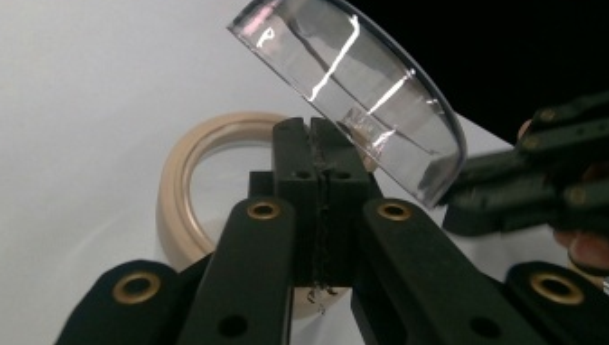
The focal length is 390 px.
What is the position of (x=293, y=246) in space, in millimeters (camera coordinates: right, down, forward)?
(-2, 13, 70)

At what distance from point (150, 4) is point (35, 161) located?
19.2 cm

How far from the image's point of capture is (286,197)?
0.088m

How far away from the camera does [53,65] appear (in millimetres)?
258

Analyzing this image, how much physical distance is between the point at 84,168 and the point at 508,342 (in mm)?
230

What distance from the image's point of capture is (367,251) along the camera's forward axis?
7.4 centimetres

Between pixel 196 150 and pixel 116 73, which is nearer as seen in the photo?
pixel 196 150

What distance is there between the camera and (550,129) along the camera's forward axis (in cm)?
19.6

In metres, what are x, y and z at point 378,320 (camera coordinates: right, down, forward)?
(0.014, 0.027, 0.074)

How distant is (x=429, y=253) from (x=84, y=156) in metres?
0.220

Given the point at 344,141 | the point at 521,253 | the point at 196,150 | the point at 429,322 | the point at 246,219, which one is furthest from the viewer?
the point at 521,253

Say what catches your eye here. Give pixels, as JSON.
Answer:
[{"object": "tan ring", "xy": [196, 168]}, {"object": "clear lid", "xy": [349, 91]}]

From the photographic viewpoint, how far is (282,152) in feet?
0.329

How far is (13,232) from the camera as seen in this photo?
18.6cm

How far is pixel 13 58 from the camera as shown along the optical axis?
9.85 inches

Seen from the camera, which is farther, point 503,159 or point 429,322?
point 503,159

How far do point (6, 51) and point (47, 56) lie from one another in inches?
1.02

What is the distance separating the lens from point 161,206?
0.121m
